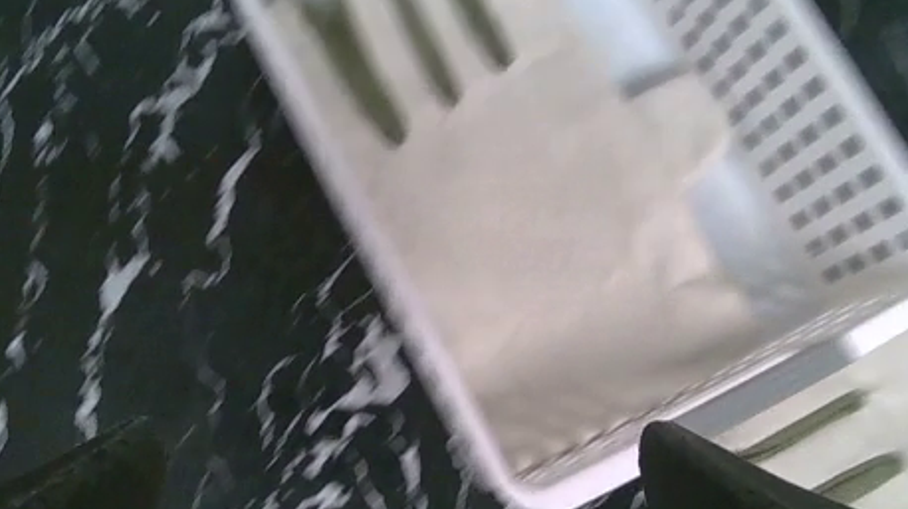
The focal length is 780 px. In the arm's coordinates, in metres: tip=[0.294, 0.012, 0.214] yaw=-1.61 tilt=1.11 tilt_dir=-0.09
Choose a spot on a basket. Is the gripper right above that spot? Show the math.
Basket: at (819, 212)
Spot straight below the gripper: (353, 490)
Offset right in the picture ≈ 0.207 m
Offset up in the picture ≈ 0.124 m
Picture right, in the arm's axes = (cos(yaw), sin(yaw)) = (cos(-1.61), sin(-1.61)) = (-0.039, -0.999)
Picture up, in the arm's axes = (-sin(yaw), cos(yaw)) = (0.999, -0.039)
Move = offset right * picture right + offset up * picture up = 0.207 * (-0.039, -0.999) + 0.124 * (0.999, -0.039) = (0.116, -0.212) m
Goal = tip + move = (0.294, 0.012) + (0.116, -0.212) = (0.410, -0.200) m
Distance to move = sqrt(0.116^2 + (-0.212)^2) = 0.242 m
Lined up (within 0.02 m)? 0.242 >= 0.02, so no
